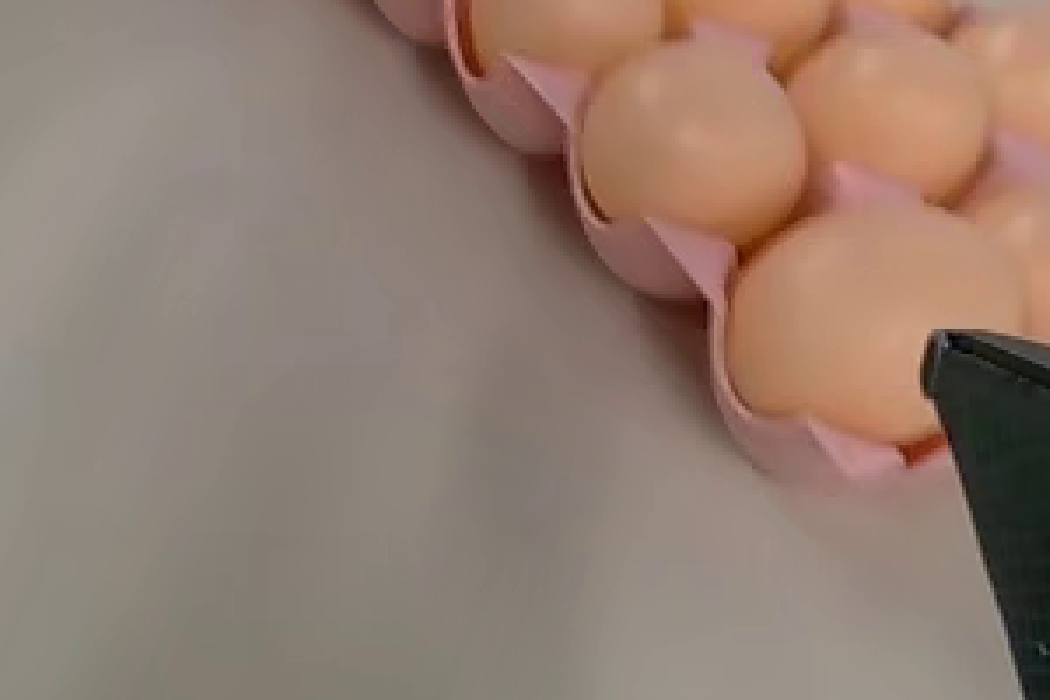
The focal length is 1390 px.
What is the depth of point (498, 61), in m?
0.271
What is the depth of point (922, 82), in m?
0.264
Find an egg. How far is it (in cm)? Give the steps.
Position in the image: (841, 306)
Edge pixels: (847, 430), (899, 208)
Apparent size = sqrt((899 - 847)^2 + (430 - 208)^2) = 228 px
Real size: about 3.8 cm
Distance = focal length * real size / apparent size = 1390 * 3.8 / 228 = 23.2 cm
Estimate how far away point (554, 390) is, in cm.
25.4
